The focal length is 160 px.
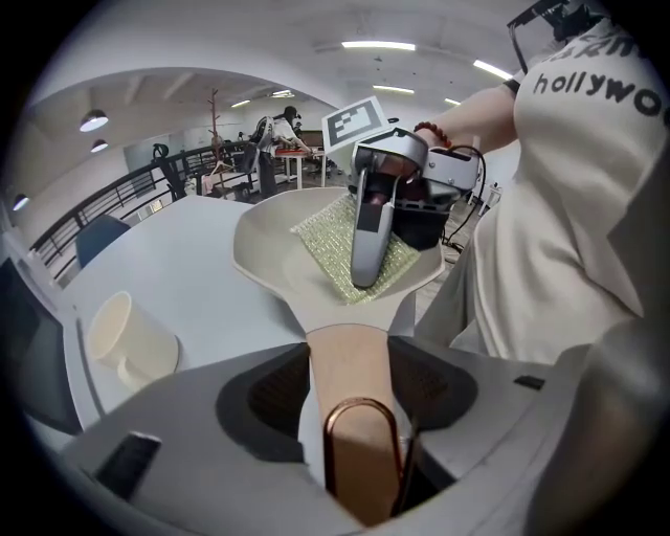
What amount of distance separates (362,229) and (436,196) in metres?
0.08

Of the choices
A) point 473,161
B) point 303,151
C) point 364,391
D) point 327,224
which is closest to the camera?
point 364,391

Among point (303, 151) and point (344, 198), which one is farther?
point (303, 151)

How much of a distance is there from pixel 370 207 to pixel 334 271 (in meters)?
0.07

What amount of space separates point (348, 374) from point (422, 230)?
0.16m

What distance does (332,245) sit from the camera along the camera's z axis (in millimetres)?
178

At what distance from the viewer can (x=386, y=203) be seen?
0.14 metres

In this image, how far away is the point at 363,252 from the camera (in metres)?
0.15

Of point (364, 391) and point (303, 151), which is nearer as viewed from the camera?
point (364, 391)

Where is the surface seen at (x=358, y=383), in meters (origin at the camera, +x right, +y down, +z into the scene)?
(0.007, 0.071, 0.079)

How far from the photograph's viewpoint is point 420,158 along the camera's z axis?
0.12 meters

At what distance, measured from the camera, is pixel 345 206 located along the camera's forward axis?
188mm

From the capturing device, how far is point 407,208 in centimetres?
15.1

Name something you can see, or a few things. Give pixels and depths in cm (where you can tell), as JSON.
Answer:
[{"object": "cream round pan", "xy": [274, 252]}, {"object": "green glittery scrubber", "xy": [327, 233], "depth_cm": 18.4}]

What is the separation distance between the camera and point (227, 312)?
19.9 centimetres

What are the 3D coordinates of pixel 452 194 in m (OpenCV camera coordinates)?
(0.101, -0.064, 0.126)

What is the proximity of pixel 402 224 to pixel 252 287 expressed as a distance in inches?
9.50

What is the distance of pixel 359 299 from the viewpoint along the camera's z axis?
0.15 metres
